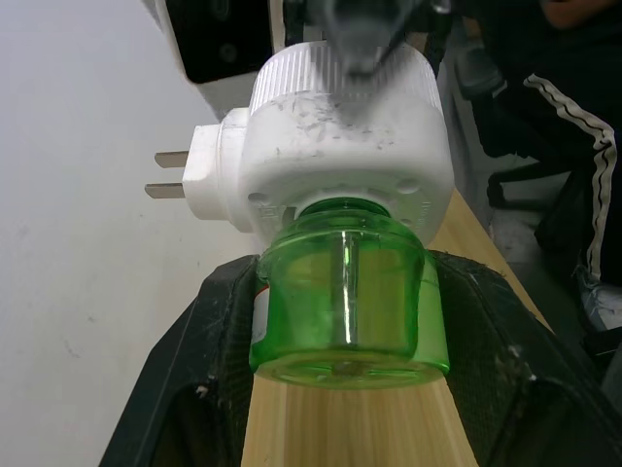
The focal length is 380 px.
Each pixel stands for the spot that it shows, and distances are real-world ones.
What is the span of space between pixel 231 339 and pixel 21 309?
24.3 cm

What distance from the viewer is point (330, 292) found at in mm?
70

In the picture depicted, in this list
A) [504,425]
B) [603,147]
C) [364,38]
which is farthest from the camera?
[603,147]

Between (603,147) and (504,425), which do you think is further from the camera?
(603,147)

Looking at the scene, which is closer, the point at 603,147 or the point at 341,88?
the point at 341,88

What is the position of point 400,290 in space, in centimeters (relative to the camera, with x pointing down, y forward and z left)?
(1.1, 7.3, -1.7)

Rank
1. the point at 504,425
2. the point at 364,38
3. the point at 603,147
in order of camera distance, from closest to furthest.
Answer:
1. the point at 504,425
2. the point at 364,38
3. the point at 603,147

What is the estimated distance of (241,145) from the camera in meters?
0.10

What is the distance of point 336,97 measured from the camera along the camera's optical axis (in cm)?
8.2

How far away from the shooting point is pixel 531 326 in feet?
0.21

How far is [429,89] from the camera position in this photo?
102 mm

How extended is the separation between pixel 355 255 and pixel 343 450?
28.3 cm

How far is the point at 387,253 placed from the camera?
75 millimetres

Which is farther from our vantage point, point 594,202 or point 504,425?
point 594,202

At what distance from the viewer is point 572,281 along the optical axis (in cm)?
89.5

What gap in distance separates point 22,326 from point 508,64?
0.94m

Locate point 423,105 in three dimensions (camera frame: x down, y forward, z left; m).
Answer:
(-0.031, 0.092, -0.027)

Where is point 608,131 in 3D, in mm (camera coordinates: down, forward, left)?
(-190, 712, -566)

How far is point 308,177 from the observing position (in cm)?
8.3

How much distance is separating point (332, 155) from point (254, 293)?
3.3cm

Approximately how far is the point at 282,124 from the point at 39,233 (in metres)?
0.27

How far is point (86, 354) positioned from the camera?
263 millimetres

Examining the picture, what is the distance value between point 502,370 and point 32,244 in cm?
30.4
